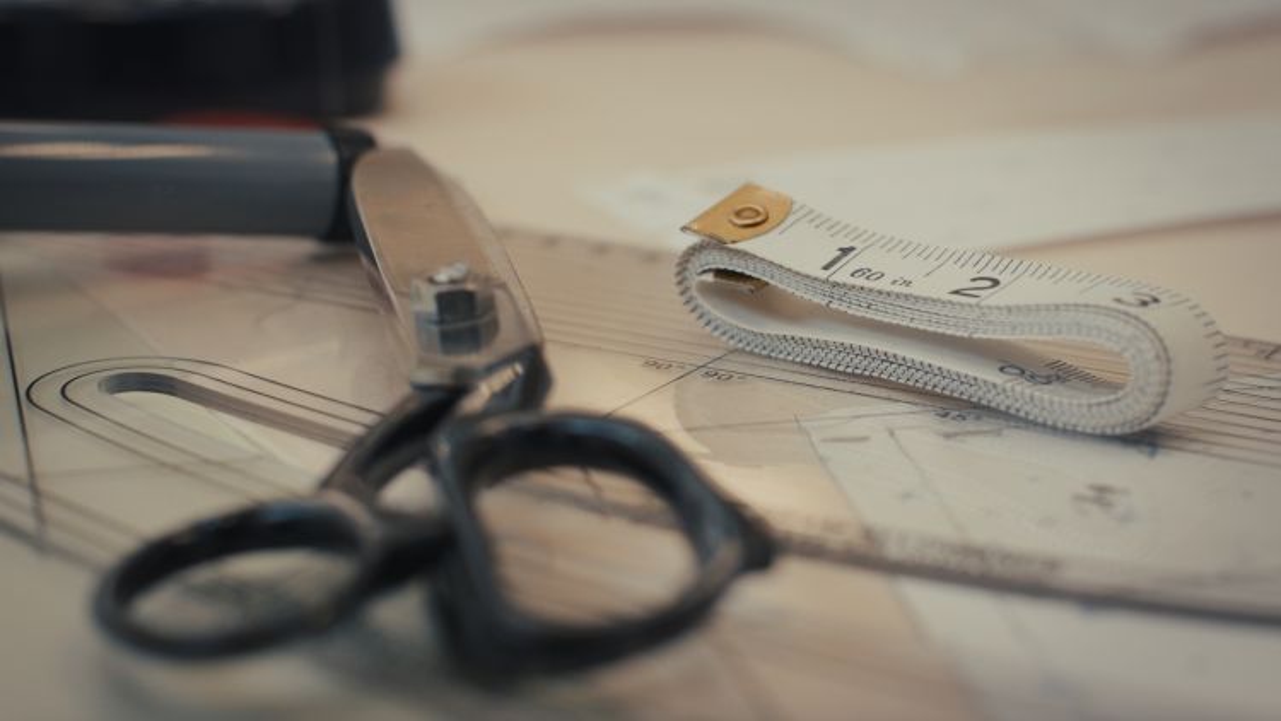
Please report the distance between the lens and the brass tape end clip near (742,216). Answer in millimetres. Tell me briefly.
Roughly 372 mm from the viewpoint.
Please report the distance between the lens and the white measuring tape. Answer in millimetres. Tell me briefly.
Roughly 347 mm from the viewpoint.
Please report the distance between the lens and the surface at (458,378). Answer in millimetres. Tell me briefly.
Roughly 310 mm from the viewpoint.
Please report the distance between the lens and the surface at (1263,347). Answer in millimetres. Tell me briefly.
Roughly 380 mm from the viewpoint.
Please report the distance between the lens and the surface at (212,390). Answer in millimetres. Tell me briefly.
Roughly 358 mm from the viewpoint.
Please report the distance between the lens and the surface at (231,158). Answer in millimetres. Tell me briefly.
Roughly 404 mm from the viewpoint.
